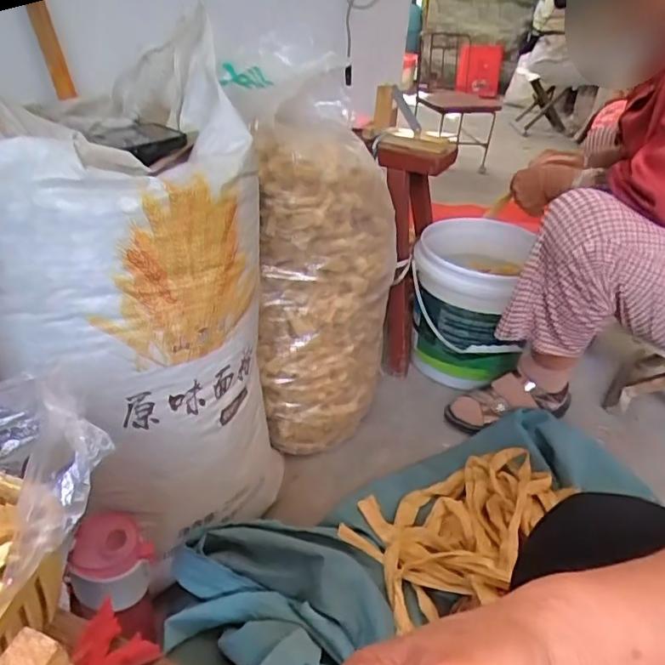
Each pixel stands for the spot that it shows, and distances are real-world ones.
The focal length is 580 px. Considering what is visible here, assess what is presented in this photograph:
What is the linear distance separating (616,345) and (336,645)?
0.818 m

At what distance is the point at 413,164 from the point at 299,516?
644mm

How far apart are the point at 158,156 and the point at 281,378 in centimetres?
41.7

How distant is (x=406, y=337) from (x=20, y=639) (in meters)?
1.021

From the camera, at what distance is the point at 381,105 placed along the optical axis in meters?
1.125

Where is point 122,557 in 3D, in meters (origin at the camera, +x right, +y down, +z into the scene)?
(-0.203, 0.217, 0.561)

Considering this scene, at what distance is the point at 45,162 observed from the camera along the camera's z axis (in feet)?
1.534

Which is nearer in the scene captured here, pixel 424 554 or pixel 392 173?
pixel 424 554

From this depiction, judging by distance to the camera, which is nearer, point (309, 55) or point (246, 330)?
point (246, 330)

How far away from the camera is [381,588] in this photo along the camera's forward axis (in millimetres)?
733

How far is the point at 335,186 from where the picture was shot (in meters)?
0.772

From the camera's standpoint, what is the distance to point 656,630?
0.245 m

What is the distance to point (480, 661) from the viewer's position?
0.663 ft

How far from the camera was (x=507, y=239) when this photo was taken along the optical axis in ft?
3.799

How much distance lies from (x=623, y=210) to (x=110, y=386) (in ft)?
2.144

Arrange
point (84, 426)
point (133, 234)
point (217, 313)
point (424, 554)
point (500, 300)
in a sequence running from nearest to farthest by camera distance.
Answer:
point (84, 426)
point (133, 234)
point (217, 313)
point (424, 554)
point (500, 300)

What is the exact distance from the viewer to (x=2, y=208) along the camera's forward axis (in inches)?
18.78

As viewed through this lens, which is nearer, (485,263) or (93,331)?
(93,331)

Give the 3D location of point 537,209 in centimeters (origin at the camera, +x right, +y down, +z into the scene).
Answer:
(37.2, -22.4, 105.8)

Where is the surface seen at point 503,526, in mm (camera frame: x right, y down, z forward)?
(239, 273, 816)

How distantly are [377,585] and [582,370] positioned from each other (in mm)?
658

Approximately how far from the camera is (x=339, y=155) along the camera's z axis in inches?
30.90

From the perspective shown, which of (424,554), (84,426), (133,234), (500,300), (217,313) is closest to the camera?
(84,426)
